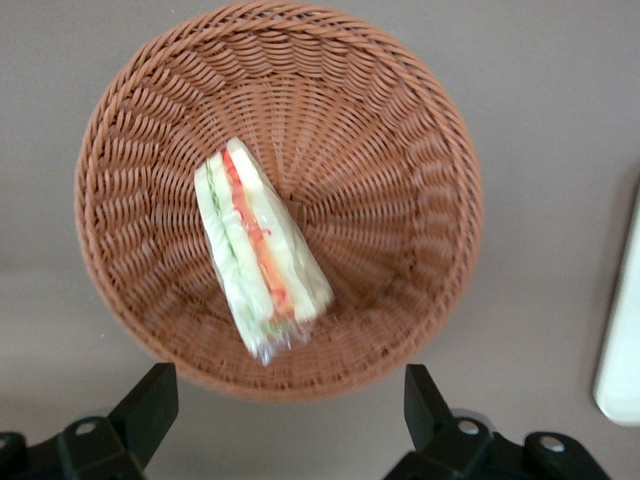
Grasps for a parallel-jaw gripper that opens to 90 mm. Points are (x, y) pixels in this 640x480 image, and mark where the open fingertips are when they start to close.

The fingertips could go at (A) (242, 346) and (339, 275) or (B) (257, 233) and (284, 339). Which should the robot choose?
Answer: A

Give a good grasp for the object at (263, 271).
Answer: [[212, 305], [318, 250]]

